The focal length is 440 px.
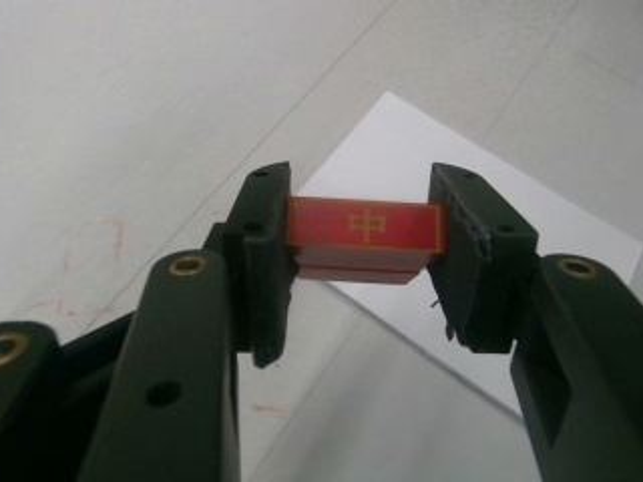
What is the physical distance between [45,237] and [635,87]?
1.067 ft

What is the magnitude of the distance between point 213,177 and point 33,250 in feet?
0.287

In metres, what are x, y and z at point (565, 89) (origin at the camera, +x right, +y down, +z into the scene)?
(0.139, -0.087, 0.245)

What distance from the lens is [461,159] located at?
0.222 metres

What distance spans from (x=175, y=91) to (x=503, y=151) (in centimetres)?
17.7

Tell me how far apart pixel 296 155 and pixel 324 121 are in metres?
0.026

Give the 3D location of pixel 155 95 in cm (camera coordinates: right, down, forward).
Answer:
(-8.8, -7.8, 23.3)

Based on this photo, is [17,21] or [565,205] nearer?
[565,205]

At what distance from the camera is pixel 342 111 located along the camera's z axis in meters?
0.233

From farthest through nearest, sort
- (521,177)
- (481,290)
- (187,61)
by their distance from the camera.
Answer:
(187,61) → (521,177) → (481,290)

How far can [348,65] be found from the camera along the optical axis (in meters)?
0.245

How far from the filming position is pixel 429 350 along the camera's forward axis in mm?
185

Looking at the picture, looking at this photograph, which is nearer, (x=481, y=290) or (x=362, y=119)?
(x=481, y=290)

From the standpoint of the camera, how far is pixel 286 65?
0.243 m

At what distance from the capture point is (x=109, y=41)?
245 mm

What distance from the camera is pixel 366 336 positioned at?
188 millimetres

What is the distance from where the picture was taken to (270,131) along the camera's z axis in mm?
227
